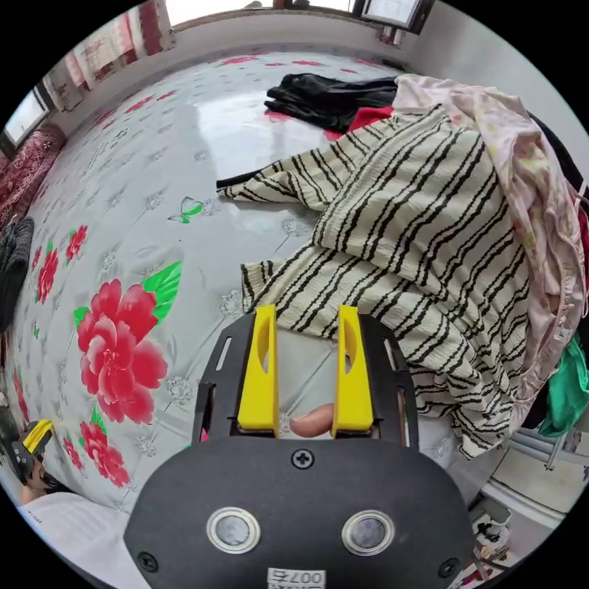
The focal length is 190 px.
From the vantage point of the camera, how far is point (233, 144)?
0.238m

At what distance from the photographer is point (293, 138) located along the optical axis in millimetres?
240

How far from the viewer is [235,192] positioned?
20.7 centimetres

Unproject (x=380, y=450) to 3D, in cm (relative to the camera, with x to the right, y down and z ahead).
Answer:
(2.5, 4.5, 4.0)

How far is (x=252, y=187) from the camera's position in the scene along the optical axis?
204mm

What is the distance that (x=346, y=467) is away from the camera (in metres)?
0.038

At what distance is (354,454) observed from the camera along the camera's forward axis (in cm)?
4.0

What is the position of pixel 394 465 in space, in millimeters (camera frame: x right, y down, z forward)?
(29, 48, 36)

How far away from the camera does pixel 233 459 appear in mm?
40

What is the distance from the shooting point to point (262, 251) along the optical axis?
0.625 feet

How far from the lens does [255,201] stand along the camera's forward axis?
21.2 cm
